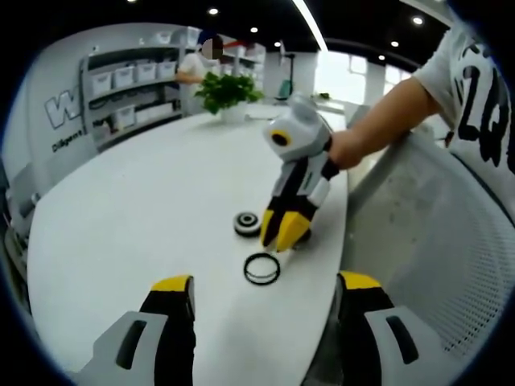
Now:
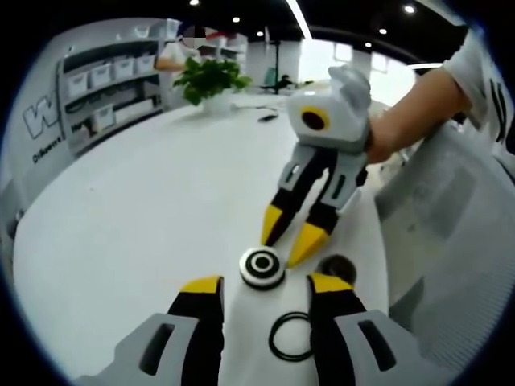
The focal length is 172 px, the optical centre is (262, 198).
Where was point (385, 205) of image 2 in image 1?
[358, 200]
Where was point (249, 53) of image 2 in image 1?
[267, 63]
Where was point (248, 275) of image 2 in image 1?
[237, 225]
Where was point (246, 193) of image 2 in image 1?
[246, 184]
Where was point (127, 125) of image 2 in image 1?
[148, 127]
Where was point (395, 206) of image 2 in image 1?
[365, 200]
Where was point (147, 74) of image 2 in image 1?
[168, 79]
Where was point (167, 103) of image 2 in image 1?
[187, 109]
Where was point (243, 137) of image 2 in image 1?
[251, 145]
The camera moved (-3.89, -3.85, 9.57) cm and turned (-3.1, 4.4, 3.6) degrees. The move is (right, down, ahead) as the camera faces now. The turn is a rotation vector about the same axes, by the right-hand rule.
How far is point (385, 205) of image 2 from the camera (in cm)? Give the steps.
In image 1: (358, 200)
Lens distortion: too large to triangulate
Estimated depth ≈ 24.6 cm
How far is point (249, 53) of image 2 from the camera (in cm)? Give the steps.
In image 1: (267, 63)
Lens distortion: too large to triangulate
Estimated depth ≈ 325.3 cm
